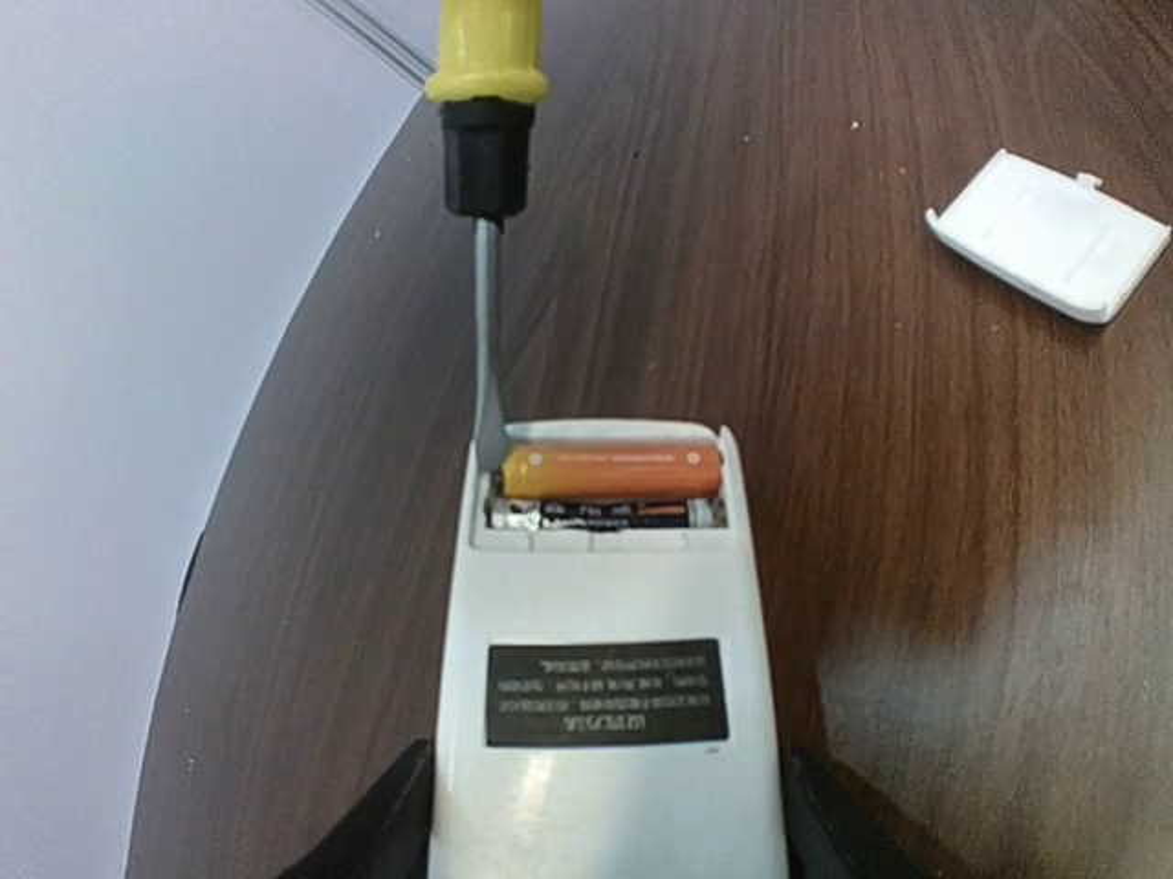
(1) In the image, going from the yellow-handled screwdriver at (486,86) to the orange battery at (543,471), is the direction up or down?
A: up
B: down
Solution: B: down
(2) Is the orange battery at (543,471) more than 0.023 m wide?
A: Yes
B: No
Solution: B: No
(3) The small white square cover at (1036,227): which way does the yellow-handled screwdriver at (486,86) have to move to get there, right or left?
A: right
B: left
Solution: A: right
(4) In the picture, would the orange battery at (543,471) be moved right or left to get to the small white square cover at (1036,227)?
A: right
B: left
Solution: A: right
